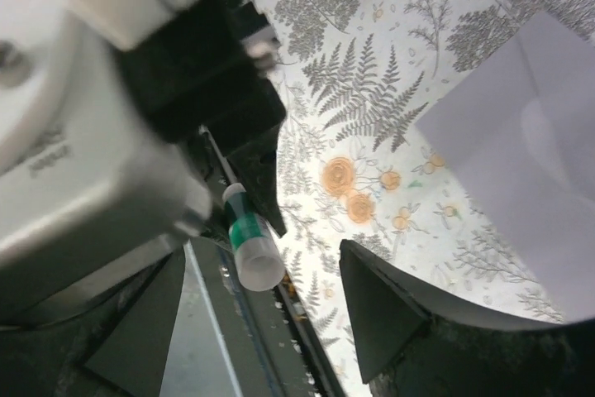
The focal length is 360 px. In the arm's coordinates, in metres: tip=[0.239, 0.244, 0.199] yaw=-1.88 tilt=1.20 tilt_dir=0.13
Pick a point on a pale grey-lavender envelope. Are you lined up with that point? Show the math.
Pale grey-lavender envelope: pixel (516, 128)
Spot straight below the gripper: (261, 246)
Error right in the picture ≈ 0.052 m
Error up in the picture ≈ 0.082 m
Picture right, in the arm's axes = (cos(yaw), sin(yaw)) = (cos(-1.88), sin(-1.88)) = (-0.304, -0.953)
Picture up, in the arm's axes = (-sin(yaw), cos(yaw)) = (0.953, -0.304)
Move = error right · picture right + error up · picture up = 0.052 · (-0.304, -0.953) + 0.082 · (0.953, -0.304) = (0.062, -0.074) m
New position = tip + move = (0.239, 0.244) + (0.062, -0.074) = (0.301, 0.170) m
Distance to move = √(0.062² + (-0.074)²) = 0.097 m
Lined up (within 0.02 m)? 0.097 ≥ 0.02, so no
